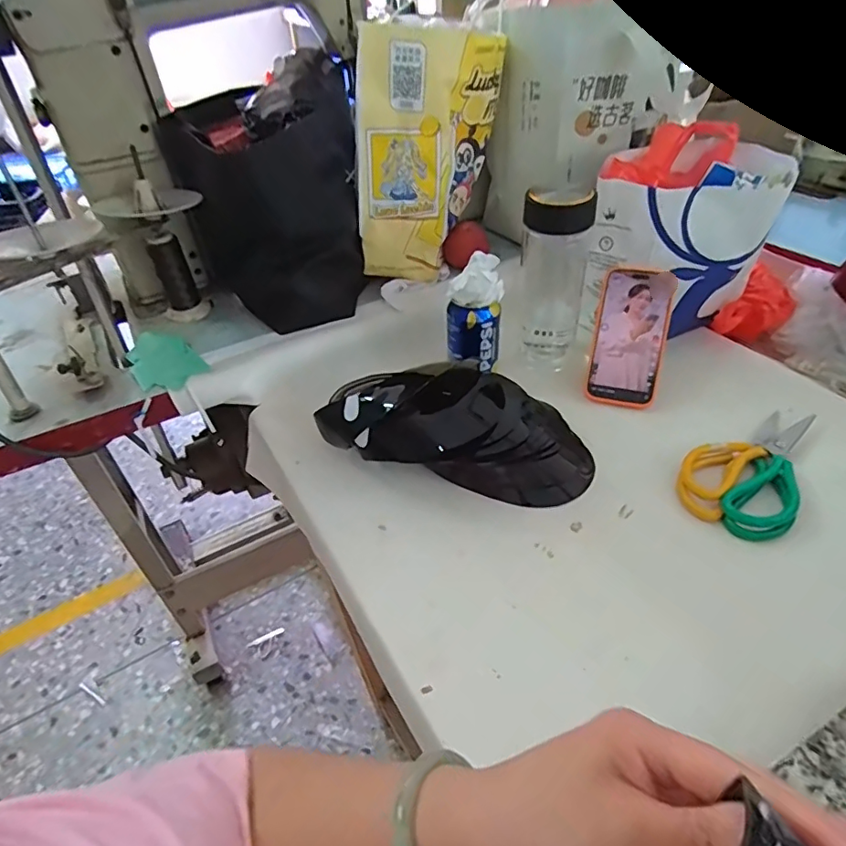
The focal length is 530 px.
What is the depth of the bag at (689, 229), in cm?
68.5
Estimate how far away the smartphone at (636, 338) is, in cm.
63.8
